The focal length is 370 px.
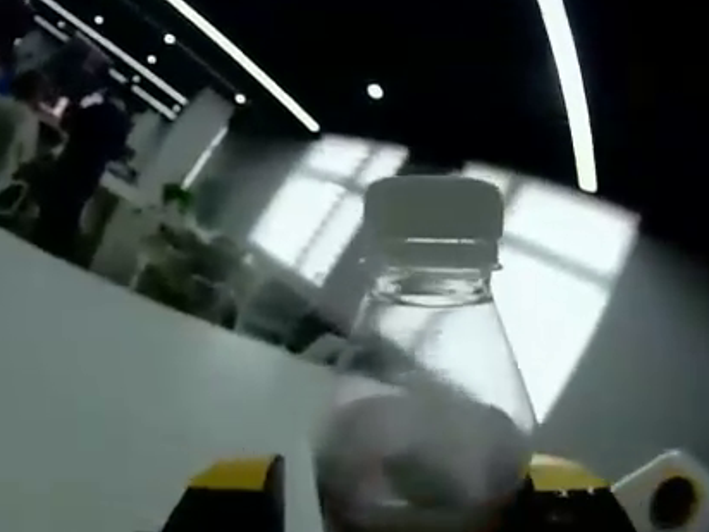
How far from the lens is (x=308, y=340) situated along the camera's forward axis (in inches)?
109.96

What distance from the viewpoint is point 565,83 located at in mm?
1527

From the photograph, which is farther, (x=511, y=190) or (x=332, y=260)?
(x=332, y=260)

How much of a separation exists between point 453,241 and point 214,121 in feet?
20.407

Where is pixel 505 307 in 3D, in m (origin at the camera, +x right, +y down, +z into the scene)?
(1.095, 0.289, 2.496)

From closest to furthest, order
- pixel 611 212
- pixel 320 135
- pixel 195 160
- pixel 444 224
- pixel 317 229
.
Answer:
pixel 444 224 → pixel 611 212 → pixel 317 229 → pixel 320 135 → pixel 195 160

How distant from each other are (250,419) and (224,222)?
4.859 meters

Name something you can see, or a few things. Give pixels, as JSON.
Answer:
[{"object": "water bottle", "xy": [424, 417]}, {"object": "table", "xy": [19, 348]}]

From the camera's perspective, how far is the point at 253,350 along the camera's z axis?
4.020ft

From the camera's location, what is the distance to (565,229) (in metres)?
2.450

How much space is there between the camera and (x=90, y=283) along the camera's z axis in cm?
81.8

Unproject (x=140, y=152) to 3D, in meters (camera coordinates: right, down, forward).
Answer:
(-3.372, -1.835, 4.824)

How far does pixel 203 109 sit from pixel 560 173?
5.134 metres

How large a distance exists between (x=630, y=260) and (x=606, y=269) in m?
0.203

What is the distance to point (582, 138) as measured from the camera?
180.0 cm

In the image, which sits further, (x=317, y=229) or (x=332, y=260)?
(x=317, y=229)

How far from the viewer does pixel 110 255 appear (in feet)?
8.660

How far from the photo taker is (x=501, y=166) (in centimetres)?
303.6
